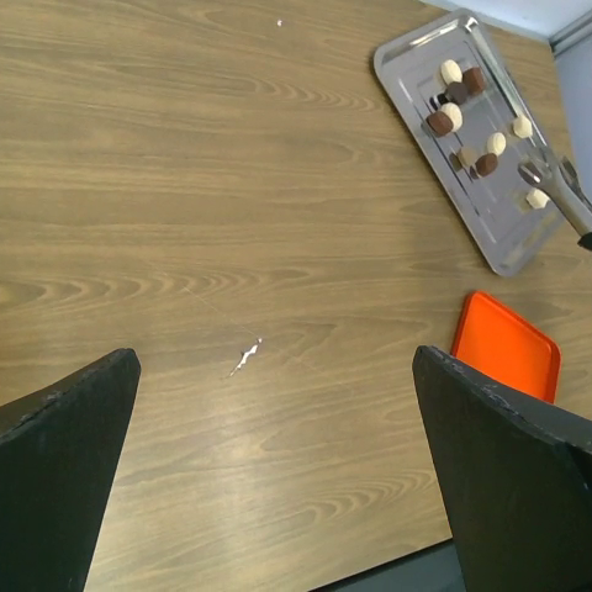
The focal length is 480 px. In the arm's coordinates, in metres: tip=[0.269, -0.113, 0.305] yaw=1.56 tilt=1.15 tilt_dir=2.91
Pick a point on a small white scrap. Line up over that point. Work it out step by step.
Small white scrap: pixel (254, 348)
Where the gripper would land: (122, 389)
Gap right in the picture ≈ 0.124 m
Gap up in the picture ≈ 0.040 m
Picture right, in the arm's axes = (cos(yaw), sin(yaw)) = (cos(1.56), sin(1.56)) = (0.011, 1.000)
Picture up, in the arm's axes = (-sin(yaw), cos(yaw)) = (-1.000, 0.011)
Move = gap right × picture right + gap up × picture up = 0.124 × (0.011, 1.000) + 0.040 × (-1.000, 0.011) = (-0.039, 0.124) m
New position = tip + move = (0.269, -0.113) + (-0.039, 0.124) = (0.230, 0.011) m
Distance to move = √((-0.039)² + 0.124²) = 0.130 m
Lined up before moving (within 0.02 m)? 0.130 ≥ 0.02, so no
